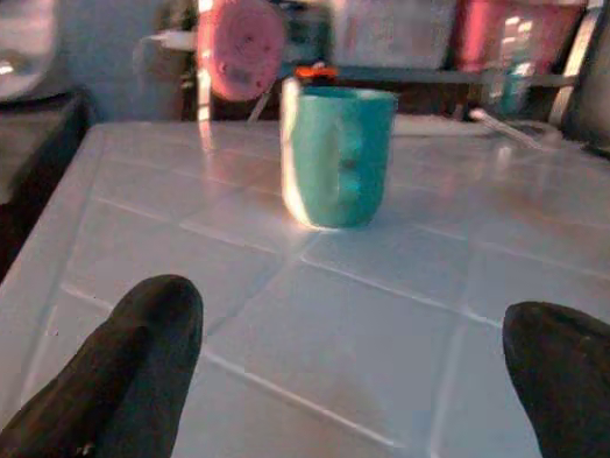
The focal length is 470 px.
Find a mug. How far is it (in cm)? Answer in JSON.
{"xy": [335, 131], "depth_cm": 29.8}
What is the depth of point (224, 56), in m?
0.645
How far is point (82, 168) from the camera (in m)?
0.488
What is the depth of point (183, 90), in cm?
87.8
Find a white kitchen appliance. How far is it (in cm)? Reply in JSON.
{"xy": [1, 43], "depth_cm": 69.0}
